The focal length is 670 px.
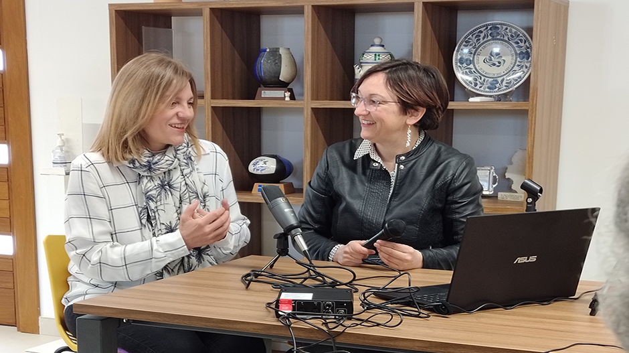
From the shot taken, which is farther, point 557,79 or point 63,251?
point 557,79

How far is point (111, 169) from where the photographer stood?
2.05 metres

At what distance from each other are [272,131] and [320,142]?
0.47 m

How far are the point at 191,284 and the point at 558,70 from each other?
183 cm

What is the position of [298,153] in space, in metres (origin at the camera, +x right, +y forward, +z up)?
(-0.08, 3.34, 0.11)

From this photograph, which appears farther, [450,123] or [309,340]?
[450,123]

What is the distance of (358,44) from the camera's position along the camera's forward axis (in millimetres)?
3182

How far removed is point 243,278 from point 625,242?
4.38 ft

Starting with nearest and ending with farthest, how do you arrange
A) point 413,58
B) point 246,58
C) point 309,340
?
point 309,340, point 413,58, point 246,58

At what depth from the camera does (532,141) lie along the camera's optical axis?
2.55m

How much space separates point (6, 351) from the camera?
349 centimetres

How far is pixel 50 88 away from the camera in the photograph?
3.65 m

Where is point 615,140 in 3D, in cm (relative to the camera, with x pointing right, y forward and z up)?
(127, 281, 15)

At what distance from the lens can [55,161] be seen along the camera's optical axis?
3.41 meters

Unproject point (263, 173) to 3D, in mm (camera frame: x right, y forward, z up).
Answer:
(-236, 3115, 13)

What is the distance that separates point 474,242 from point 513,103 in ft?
4.33

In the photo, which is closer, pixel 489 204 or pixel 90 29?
pixel 489 204

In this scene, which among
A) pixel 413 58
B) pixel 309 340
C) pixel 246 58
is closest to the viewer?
pixel 309 340

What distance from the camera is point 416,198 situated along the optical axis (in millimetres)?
2195

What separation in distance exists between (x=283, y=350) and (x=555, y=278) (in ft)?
7.13

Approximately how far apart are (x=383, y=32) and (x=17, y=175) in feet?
7.17

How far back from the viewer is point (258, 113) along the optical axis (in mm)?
3365

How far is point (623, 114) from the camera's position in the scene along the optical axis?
2.78m
